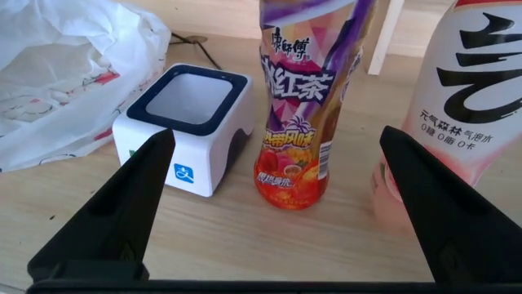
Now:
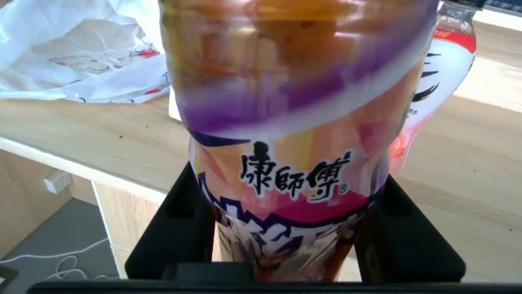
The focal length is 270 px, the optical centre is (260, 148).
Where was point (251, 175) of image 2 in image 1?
moved
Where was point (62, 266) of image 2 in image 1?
out of view
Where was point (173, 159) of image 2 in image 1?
hidden
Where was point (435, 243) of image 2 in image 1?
on the gripper
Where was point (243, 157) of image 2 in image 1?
moved
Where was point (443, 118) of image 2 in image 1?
hidden
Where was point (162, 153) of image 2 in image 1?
hidden
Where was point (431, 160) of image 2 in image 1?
[494, 176]
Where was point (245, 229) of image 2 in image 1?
moved
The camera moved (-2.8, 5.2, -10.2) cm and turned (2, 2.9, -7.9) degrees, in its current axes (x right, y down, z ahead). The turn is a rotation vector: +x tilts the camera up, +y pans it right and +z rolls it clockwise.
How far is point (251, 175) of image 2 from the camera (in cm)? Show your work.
In image 1: it moved, so can't triangulate
Depth by eye ≈ 6.8 cm
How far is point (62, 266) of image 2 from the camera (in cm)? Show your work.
In image 1: out of view, so can't triangulate
Depth by eye ≈ 107.3 cm
